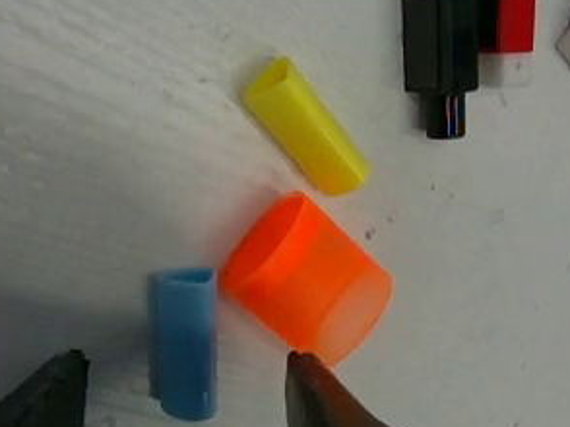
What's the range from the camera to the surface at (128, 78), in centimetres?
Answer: ~14.2 centimeters
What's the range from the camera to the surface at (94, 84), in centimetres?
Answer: ~13.9 centimeters
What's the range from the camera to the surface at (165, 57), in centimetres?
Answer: ~14.5 centimeters
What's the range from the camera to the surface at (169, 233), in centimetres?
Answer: ~15.2 centimeters
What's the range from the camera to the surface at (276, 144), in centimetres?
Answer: ~16.0 centimeters
